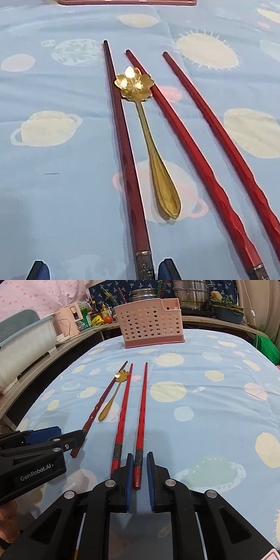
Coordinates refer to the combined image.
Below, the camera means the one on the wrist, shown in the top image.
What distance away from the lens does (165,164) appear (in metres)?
0.17

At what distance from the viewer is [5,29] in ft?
0.90

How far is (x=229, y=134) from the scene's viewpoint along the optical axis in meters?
0.20

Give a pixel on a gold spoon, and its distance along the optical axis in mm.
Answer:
(151, 147), 181 mm

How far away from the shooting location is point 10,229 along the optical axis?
0.13m

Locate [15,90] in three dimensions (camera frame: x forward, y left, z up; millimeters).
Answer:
(204, 91, 39)

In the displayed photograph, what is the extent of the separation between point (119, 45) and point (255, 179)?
6.63 inches

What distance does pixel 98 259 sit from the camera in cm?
12.7

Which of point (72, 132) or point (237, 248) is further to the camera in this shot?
point (72, 132)

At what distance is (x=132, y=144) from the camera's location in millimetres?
180

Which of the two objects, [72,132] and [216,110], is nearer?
[72,132]

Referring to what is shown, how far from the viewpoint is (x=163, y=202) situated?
5.92 inches

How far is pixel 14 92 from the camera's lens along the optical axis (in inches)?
7.98

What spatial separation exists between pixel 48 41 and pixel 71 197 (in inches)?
6.81

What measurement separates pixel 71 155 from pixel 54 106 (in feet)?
0.15

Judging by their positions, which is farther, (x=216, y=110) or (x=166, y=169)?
(x=216, y=110)

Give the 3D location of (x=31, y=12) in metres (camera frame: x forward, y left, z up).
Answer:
(0.309, 0.122, 0.155)

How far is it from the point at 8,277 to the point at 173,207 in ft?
0.29
